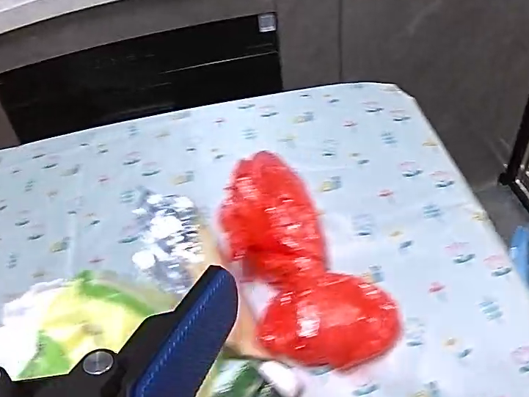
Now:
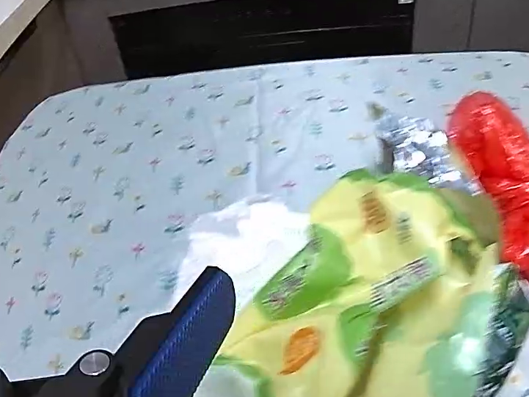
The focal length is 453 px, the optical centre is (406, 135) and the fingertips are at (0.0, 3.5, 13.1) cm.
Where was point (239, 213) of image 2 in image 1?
[26, 304]
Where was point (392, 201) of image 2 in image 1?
[87, 312]
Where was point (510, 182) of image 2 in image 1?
[281, 256]
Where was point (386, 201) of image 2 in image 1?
[87, 311]
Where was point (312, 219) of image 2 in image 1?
[43, 323]
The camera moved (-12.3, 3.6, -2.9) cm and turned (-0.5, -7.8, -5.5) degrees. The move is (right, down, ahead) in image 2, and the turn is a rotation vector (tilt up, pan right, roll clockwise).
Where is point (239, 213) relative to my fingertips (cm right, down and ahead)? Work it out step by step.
Same point in image 1: (26, 304)
Lens distortion: too large to triangulate
Depth by eye ≈ 26.4 cm
Right of the camera ≈ -10.3 cm
Down from the camera ≈ 4.8 cm
From the fingertips = (right, down, depth) - fingertips = (-10.3, 4.8, 26.4) - (0.0, 3.5, 13.1) = (-10.3, 1.3, 13.3) cm
Between the fingers? no
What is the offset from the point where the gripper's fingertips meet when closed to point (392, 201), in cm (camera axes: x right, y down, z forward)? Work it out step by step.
Same point in image 1: (87, 312)
Lens distortion: too large to triangulate
Depth by eye ≈ 20.5 cm
Right of the camera = (x - centre x) * depth / focal length = (392 - 406) * 20.5 / 453 = -0.6 cm
Down from the camera = (y - centre y) * depth / focal length = (201 - 135) * 20.5 / 453 = 3.0 cm
From the fingertips = (right, down, depth) - fingertips = (-0.6, 3.0, 20.5) - (0.0, 3.5, 13.1) = (-0.6, -0.5, 7.4) cm
Between the fingers? no
